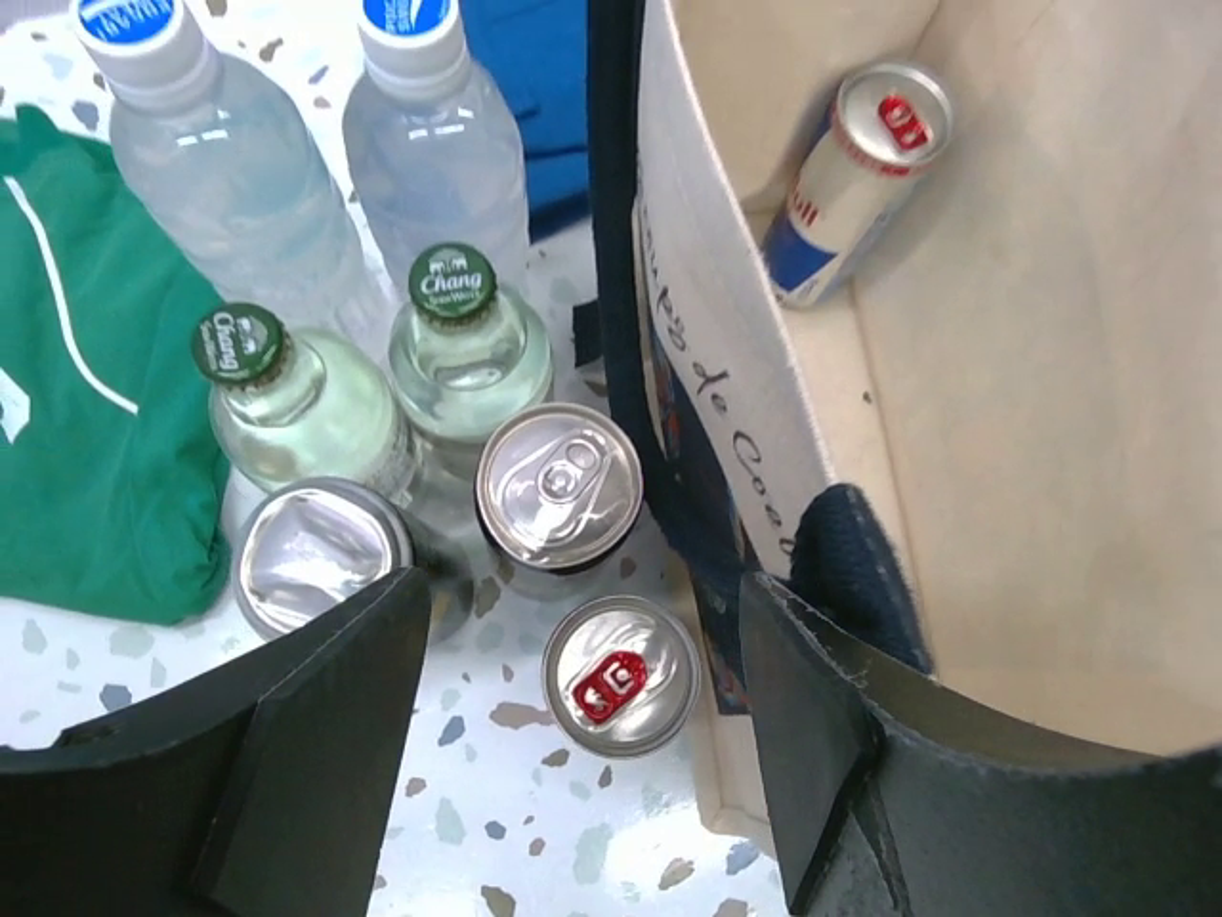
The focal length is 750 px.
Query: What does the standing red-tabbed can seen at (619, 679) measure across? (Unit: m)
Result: 0.051
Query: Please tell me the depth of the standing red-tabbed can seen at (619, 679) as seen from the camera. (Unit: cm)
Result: 24.1
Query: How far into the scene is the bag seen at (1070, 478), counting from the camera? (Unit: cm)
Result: 27.9
